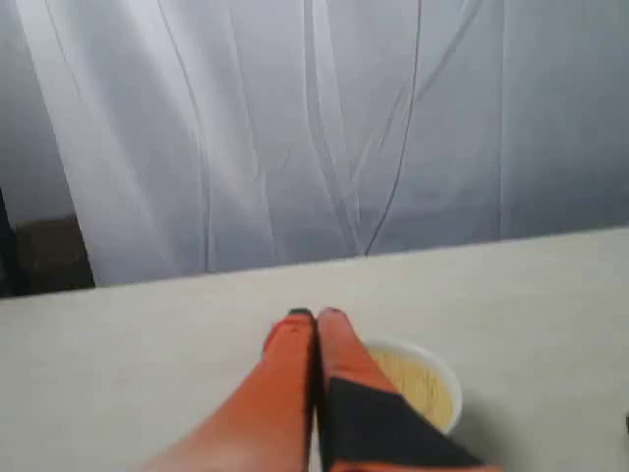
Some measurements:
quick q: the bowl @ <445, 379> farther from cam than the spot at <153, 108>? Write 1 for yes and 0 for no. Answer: 0
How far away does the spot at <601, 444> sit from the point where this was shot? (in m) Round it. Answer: The depth is 0.37 metres.
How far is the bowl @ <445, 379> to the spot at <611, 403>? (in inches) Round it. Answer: Straight line: 6 inches.
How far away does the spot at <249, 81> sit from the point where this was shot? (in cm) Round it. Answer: Around 77 centimetres.
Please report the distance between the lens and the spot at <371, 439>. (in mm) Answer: It's 67 millimetres away.
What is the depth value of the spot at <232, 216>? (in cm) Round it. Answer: Its depth is about 84 centimetres.
